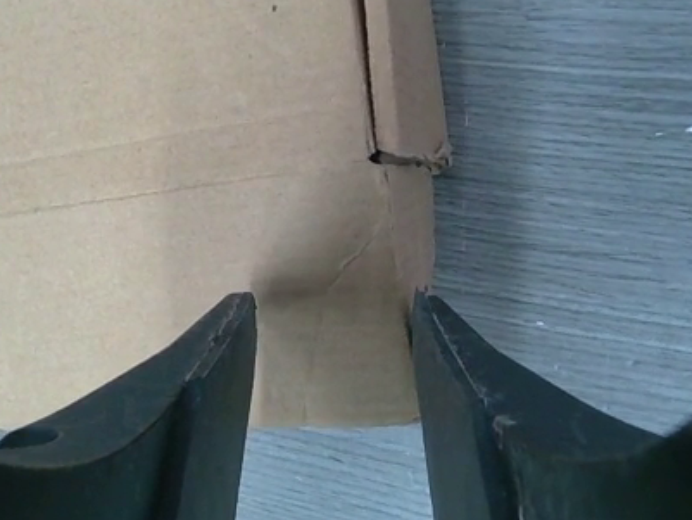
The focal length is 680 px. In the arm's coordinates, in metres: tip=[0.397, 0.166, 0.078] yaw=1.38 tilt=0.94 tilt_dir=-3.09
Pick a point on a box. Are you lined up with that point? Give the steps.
Box: at (118, 73)
Spot straight below the gripper: (337, 302)
Offset right in the image: about -0.057 m
Offset up in the image: about 0.057 m
Image right, in the arm's axes = (cos(yaw), sin(yaw)) = (cos(1.38), sin(1.38)) = (0.190, 0.982)
Image up, in the arm's axes = (-sin(yaw), cos(yaw)) = (-0.982, 0.190)
Move = offset right * image right + offset up * image up = -0.057 * (0.190, 0.982) + 0.057 * (-0.982, 0.190) = (-0.067, -0.045) m
Target = tip + move = (0.397, 0.166) + (-0.067, -0.045) = (0.330, 0.121) m
Distance to move = sqrt((-0.067)^2 + (-0.045)^2) = 0.081 m
Lined up (within 0.02 m)? 0.081 >= 0.02, so no
